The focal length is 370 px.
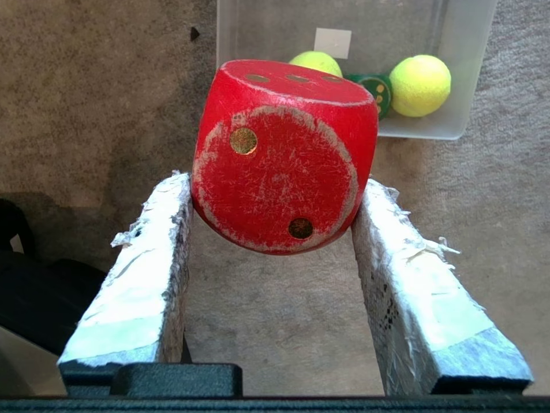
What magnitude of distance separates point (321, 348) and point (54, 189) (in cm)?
46.1

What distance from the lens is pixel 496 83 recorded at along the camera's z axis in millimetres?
476

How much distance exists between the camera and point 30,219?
48.6 centimetres

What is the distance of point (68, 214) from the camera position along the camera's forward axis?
1.600 ft

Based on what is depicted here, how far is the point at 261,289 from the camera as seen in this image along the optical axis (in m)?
0.546

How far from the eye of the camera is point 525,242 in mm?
558

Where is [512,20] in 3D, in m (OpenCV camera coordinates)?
(0.270, -0.213, 0.454)

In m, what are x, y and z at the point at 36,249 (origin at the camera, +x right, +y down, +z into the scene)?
(-0.343, 0.062, 0.501)

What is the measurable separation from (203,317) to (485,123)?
46.6 centimetres

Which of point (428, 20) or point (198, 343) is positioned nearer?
point (428, 20)

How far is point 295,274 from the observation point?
54.1cm

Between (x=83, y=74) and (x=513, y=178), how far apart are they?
1.853ft

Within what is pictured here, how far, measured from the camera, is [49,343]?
28.4 centimetres

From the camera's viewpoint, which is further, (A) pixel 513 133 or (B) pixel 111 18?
(A) pixel 513 133

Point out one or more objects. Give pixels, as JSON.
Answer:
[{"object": "clear box", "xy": [463, 123]}, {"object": "green die", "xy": [377, 95]}, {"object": "red die", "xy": [281, 157]}]

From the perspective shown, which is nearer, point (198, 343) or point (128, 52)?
point (128, 52)

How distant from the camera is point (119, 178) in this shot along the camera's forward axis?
47.7cm

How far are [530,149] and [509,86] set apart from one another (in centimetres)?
8.9
